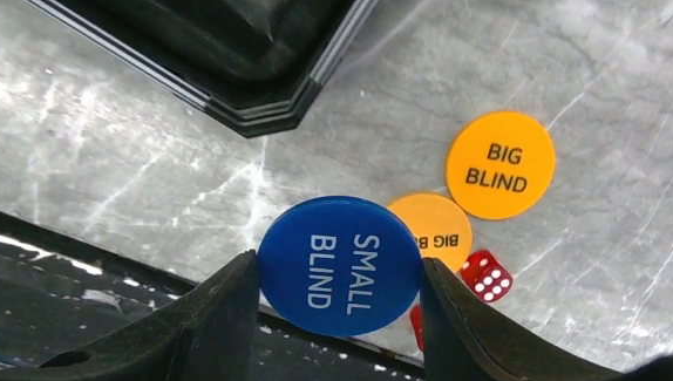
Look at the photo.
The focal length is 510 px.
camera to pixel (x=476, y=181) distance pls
8.7in
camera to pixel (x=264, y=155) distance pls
8.5in
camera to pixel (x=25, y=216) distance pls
8.6in
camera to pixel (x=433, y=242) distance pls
9.0in
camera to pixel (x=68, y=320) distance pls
9.2in
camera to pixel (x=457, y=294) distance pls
4.2in
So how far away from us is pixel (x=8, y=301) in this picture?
9.0in
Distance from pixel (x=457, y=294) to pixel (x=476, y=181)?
4.8in
